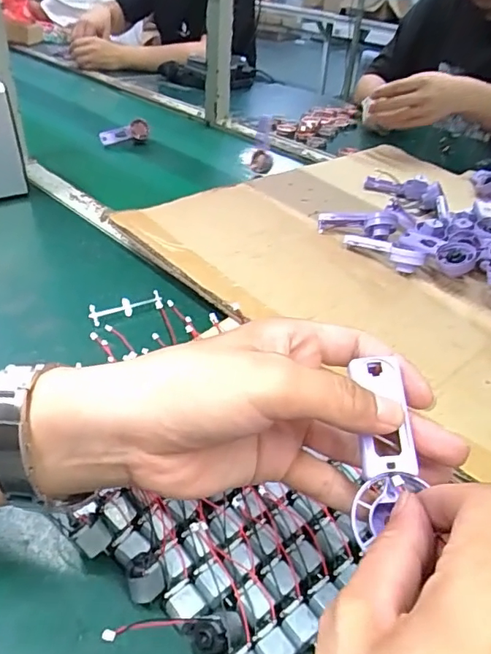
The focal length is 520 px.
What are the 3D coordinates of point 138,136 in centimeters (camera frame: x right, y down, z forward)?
(-19.9, -35.5, 95.7)

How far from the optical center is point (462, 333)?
50.1 cm

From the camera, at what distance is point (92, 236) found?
641mm

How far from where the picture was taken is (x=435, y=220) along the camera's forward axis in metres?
0.639

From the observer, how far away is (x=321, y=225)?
2.067 feet

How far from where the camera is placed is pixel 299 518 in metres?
0.326

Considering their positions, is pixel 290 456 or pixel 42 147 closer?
pixel 290 456

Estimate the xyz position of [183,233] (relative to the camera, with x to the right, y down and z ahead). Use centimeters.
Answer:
(-6.8, -10.3, 56.9)

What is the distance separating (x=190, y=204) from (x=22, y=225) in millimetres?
231

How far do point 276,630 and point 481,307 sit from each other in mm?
398

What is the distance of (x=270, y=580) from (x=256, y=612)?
19 mm

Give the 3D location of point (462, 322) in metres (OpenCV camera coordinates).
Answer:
(0.217, -0.004, 0.515)

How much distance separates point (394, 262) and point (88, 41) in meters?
1.281

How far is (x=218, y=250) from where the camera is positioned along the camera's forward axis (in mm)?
552

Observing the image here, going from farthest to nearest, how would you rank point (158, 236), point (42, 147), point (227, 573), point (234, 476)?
point (42, 147) → point (158, 236) → point (227, 573) → point (234, 476)

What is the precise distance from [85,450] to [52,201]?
0.577 m

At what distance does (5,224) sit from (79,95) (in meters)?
0.728

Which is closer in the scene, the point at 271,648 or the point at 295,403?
the point at 295,403

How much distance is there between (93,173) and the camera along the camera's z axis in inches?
35.51

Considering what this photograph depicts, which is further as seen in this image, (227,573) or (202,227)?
(202,227)

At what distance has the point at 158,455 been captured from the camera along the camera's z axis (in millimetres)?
214

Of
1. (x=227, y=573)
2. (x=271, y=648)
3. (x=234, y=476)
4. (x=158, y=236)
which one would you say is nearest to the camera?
(x=234, y=476)

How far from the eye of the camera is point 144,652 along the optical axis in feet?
0.909
